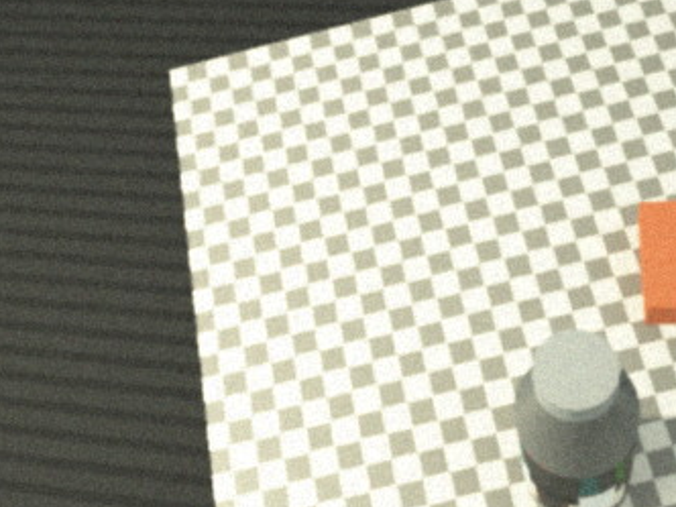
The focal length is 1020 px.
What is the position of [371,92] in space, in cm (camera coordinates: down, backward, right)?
(-9.3, -58.6, 2.0)

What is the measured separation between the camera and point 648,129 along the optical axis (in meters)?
0.54

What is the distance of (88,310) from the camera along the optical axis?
0.56m

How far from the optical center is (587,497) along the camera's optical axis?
406 millimetres

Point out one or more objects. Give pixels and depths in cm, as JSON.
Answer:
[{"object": "block", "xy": [664, 263], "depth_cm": 47.7}, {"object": "bottle", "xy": [577, 428], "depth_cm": 35.6}]

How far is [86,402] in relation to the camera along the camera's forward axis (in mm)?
532

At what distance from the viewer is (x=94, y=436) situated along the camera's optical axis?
1.710 feet

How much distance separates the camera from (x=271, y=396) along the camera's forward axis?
1.674 feet

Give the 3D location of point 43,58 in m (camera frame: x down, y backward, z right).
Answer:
(-0.122, -0.652, -0.183)

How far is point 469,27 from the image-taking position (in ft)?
1.95

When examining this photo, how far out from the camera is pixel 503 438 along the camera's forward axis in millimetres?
474
